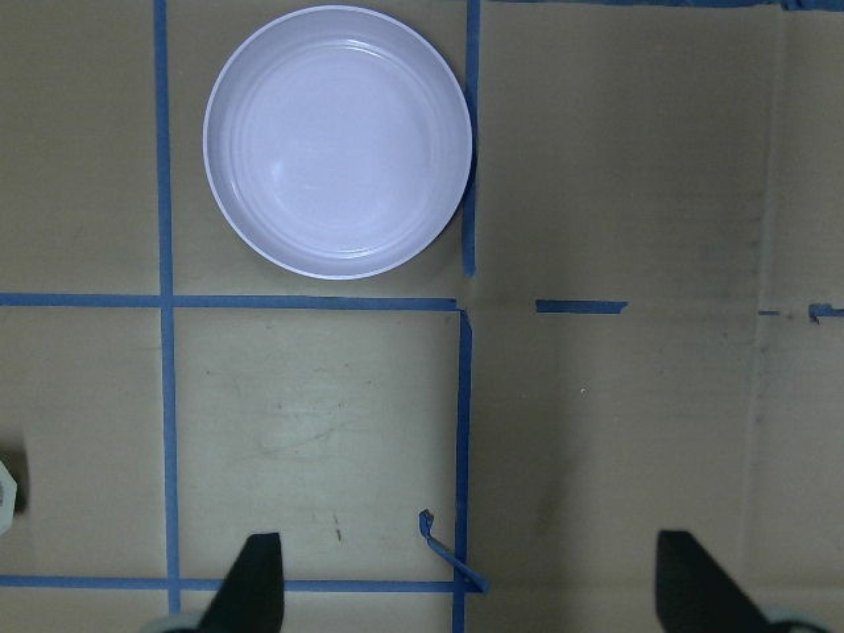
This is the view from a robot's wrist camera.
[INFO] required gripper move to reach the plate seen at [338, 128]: Left 0.08 m; up 0.17 m; forward 0.33 m
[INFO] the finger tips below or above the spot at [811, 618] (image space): Above
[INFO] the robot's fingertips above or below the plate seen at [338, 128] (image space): Below
